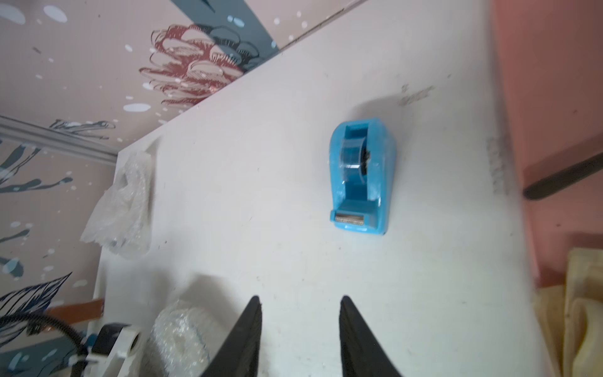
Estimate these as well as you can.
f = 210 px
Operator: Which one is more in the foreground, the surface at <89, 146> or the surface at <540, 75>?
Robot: surface at <540, 75>
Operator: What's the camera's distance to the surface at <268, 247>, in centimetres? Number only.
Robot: 27.4
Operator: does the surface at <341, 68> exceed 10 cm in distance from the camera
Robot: yes
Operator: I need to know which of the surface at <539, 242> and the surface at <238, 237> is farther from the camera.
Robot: surface at <238, 237>
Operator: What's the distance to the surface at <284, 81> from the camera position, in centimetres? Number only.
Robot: 31.4
